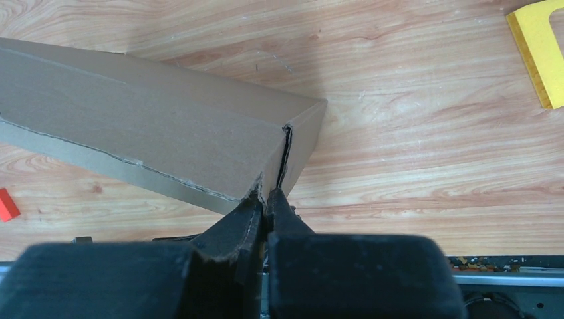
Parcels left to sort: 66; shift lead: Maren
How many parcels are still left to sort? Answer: There are 66 parcels left to sort.
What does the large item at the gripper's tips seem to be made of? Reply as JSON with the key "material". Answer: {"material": "cardboard"}
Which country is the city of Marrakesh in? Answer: Marrakesh is in Morocco.
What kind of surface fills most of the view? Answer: It is a light surface with a wood-grain pattern.
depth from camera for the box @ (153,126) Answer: about 16.5 cm
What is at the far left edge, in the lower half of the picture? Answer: A small red block
